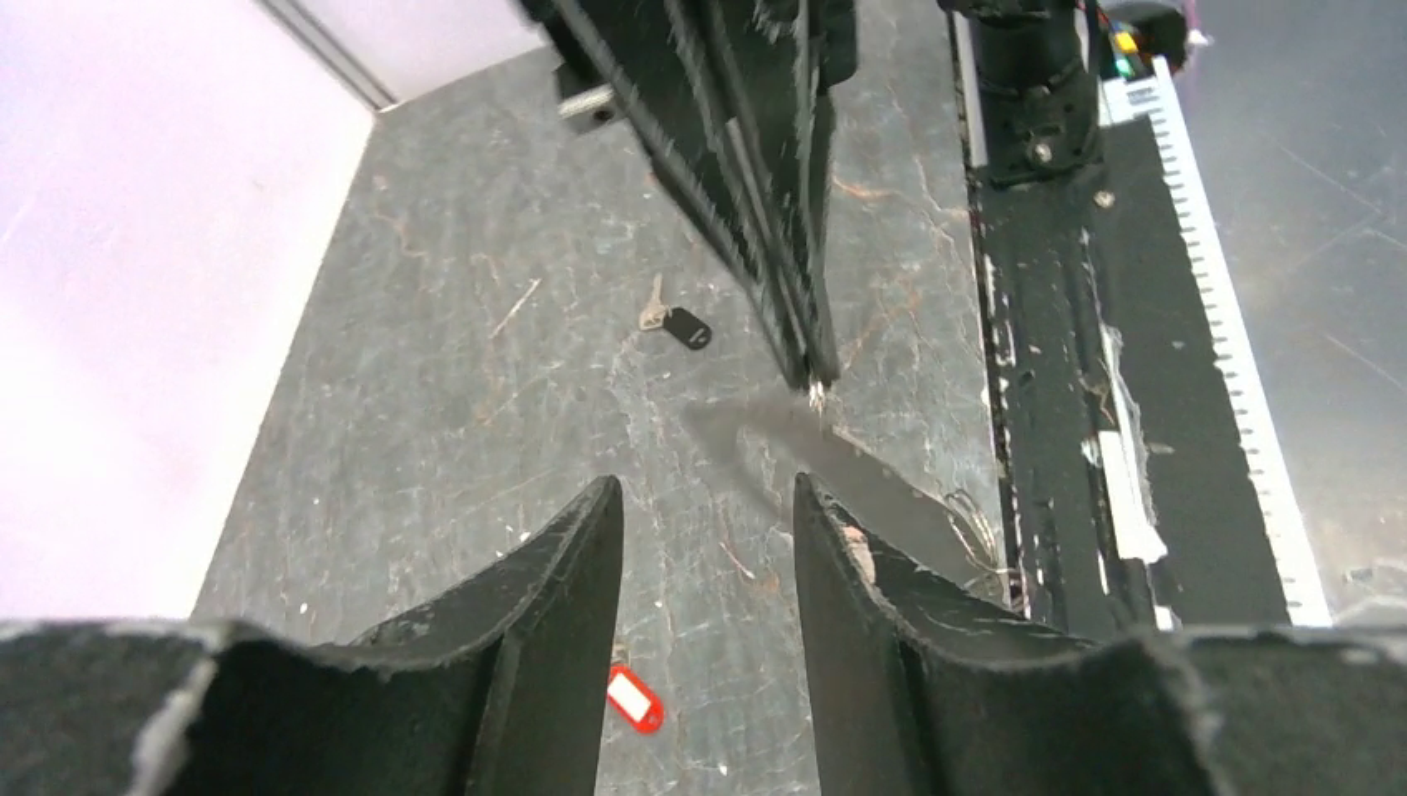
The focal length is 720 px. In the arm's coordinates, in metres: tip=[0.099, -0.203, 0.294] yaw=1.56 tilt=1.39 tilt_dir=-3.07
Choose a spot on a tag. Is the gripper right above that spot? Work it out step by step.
Tag: at (686, 327)
Where the gripper would land: (938, 663)
Offset right in the picture ≈ -0.151 m
Offset up in the picture ≈ 0.253 m
Picture right, in the arm's axes = (cos(yaw), sin(yaw)) = (cos(1.56), sin(1.56)) = (0.011, 1.000)
Picture up, in the arm's axes = (-sin(yaw), cos(yaw)) = (-1.000, 0.011)
Move = offset right * picture right + offset up * picture up = -0.151 * (0.011, 1.000) + 0.253 * (-1.000, 0.011) = (-0.255, -0.148) m
New position = tip + move = (0.099, -0.203) + (-0.255, -0.148) = (-0.156, -0.351) m
Length of the move = sqrt((-0.255)^2 + (-0.148)^2) = 0.295 m
Lined up (within 0.02 m)? 0.295 >= 0.02, so no
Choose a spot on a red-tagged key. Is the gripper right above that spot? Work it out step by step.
Red-tagged key: at (632, 697)
Where the gripper would land: (938, 663)
Offset right in the picture ≈ -0.183 m
Offset up in the picture ≈ -0.008 m
Picture right, in the arm's axes = (cos(yaw), sin(yaw)) = (cos(1.56), sin(1.56)) = (0.011, 1.000)
Picture up, in the arm's axes = (-sin(yaw), cos(yaw)) = (-1.000, 0.011)
Move = offset right * picture right + offset up * picture up = -0.183 * (0.011, 1.000) + (-0.008) * (-1.000, 0.011) = (0.006, -0.183) m
New position = tip + move = (0.099, -0.203) + (0.006, -0.183) = (0.105, -0.386) m
Length of the move = sqrt(0.006^2 + (-0.183)^2) = 0.183 m
Lined up (within 0.02 m)? 0.183 >= 0.02, so no
